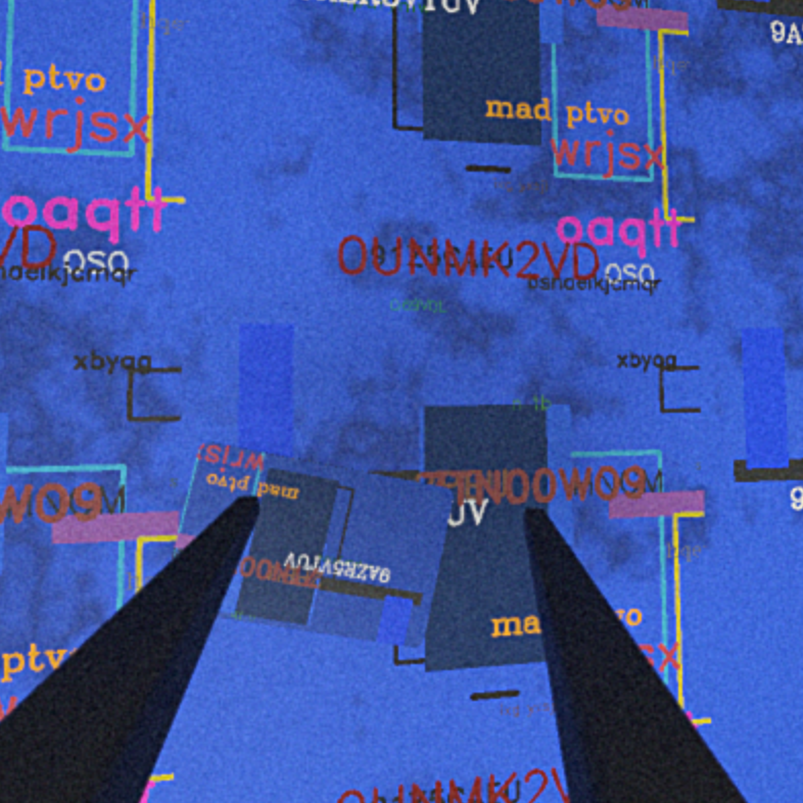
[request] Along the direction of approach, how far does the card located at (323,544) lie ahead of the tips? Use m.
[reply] 0.021
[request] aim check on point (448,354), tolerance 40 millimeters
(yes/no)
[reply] Yes.
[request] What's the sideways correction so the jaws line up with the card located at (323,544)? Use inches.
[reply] left 1.0
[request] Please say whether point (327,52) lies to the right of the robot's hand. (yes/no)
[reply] No.
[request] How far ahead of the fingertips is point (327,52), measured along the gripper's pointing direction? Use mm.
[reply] 100
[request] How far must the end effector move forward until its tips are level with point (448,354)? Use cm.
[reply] 5.7
